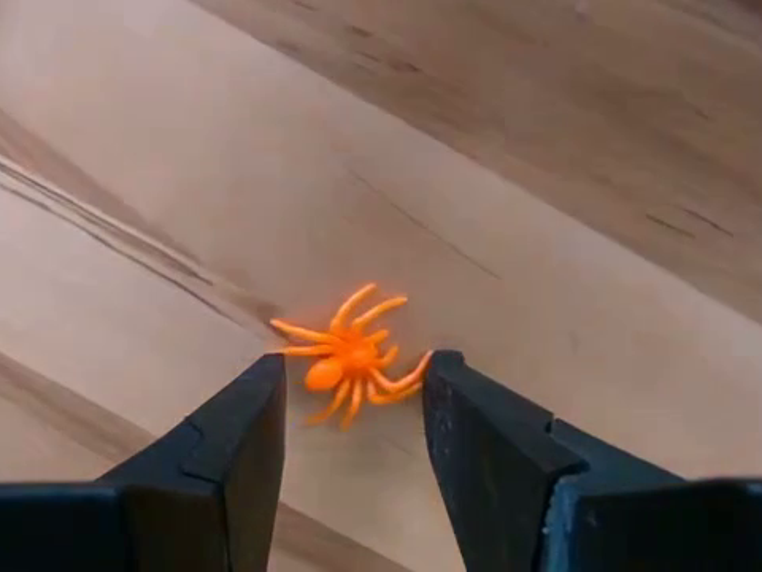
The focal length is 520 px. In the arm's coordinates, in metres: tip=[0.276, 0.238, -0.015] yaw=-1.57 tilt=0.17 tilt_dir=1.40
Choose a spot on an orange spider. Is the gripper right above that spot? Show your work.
Orange spider: pixel (346, 353)
Spot straight below the gripper: (360, 375)
Gap right in the image: about -0.003 m
Gap up in the image: about 0.006 m
Image right, in the arm's axes = (cos(yaw), sin(yaw)) = (cos(-1.57), sin(-1.57)) = (0.001, -1.000)
Image up, in the arm's axes = (-sin(yaw), cos(yaw)) = (1.000, 0.001)
Move = gap right * image right + gap up * image up = -0.003 * (0.001, -1.000) + 0.006 * (1.000, 0.001) = (0.006, 0.003) m
New position = tip + move = (0.276, 0.238) + (0.006, 0.003) = (0.282, 0.241) m
Length of the move = sqrt(0.006^2 + 0.003^2) = 0.007 m
Lined up (within 0.02 m)? 0.007 < 0.02, so yes
